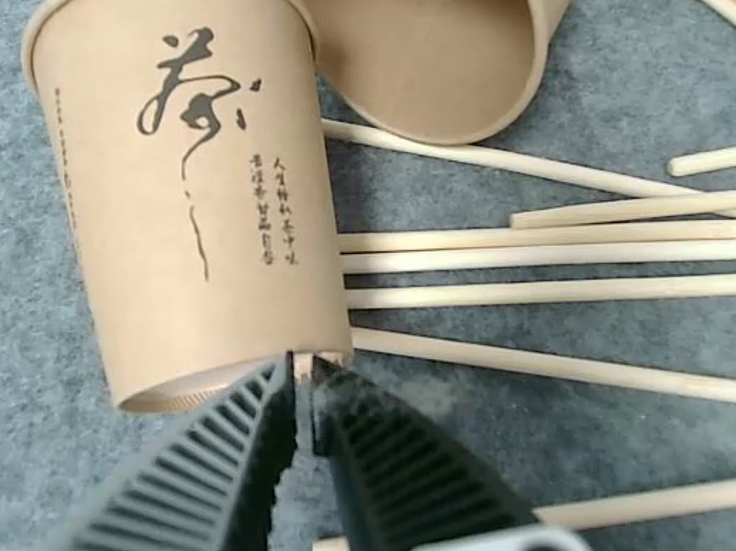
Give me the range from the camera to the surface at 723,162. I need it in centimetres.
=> Around 14.8 cm.
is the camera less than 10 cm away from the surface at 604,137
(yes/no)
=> no
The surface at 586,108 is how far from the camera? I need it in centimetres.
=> Around 15.2 cm.
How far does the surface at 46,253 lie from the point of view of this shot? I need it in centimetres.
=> 14.5 cm.
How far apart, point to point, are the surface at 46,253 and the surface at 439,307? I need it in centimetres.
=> Around 9.0 cm.
